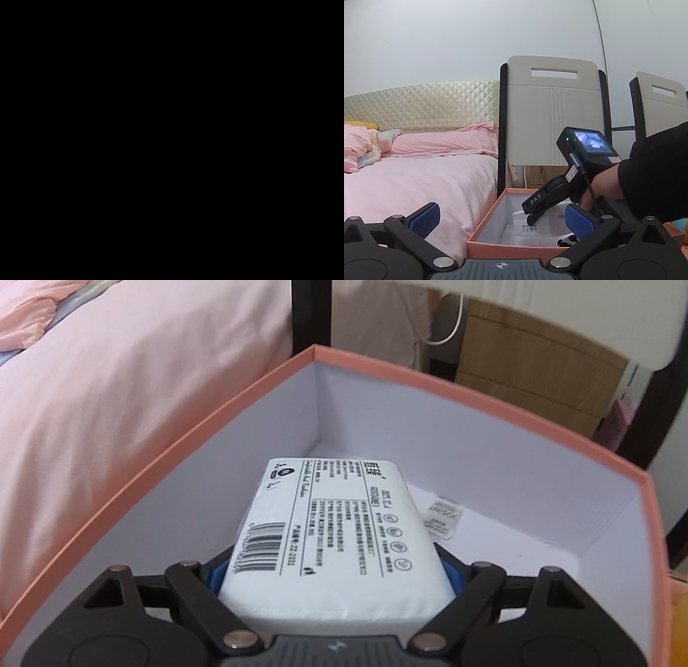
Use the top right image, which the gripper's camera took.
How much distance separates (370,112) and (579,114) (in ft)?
5.024

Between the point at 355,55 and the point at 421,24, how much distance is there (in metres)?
0.800

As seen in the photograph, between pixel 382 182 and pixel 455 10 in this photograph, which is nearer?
pixel 382 182

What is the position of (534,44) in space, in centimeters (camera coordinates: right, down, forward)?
(15.5, -76.5, 146.8)

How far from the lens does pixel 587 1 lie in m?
1.481

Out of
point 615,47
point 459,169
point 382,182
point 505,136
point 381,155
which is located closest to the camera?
point 382,182

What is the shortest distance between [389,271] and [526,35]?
169.1 cm

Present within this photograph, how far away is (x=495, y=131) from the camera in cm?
126.3

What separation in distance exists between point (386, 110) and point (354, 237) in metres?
1.549

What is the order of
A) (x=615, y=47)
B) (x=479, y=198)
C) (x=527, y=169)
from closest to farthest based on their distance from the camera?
(x=479, y=198) < (x=527, y=169) < (x=615, y=47)

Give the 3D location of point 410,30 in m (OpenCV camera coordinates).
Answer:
(-0.943, -1.045, 1.443)

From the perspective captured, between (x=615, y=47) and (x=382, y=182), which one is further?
(x=615, y=47)

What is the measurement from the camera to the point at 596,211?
0.809ft

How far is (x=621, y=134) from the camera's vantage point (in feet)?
4.274

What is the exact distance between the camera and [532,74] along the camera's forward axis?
59.6cm

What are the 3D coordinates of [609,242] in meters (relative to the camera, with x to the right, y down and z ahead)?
(0.044, 0.046, 0.076)

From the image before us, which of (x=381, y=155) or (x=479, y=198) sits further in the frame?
(x=381, y=155)

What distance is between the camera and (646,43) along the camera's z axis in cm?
88.4

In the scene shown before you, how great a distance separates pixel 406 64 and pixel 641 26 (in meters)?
1.772

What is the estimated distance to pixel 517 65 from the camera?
58.8 centimetres

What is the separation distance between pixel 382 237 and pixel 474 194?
269 millimetres

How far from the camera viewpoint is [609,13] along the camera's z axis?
125.4 cm

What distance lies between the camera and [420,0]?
1.465 meters
